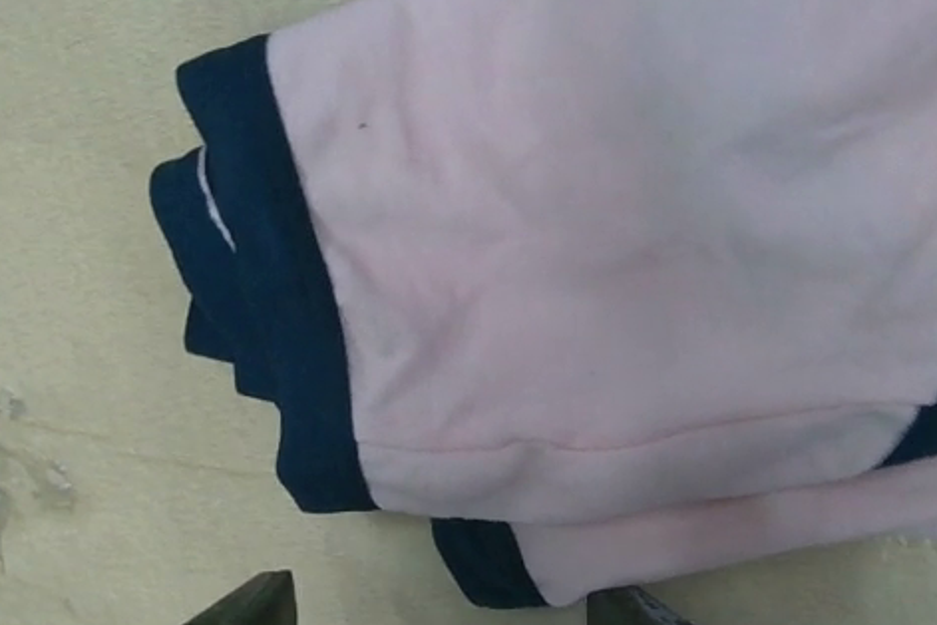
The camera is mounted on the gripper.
Laterally, the pink fabric at (x=713, y=150) lies away from the gripper tips by 1.4 inches right.
The approach depth from the fingertips to the pink fabric at (x=713, y=150) is about 0.7 inches.
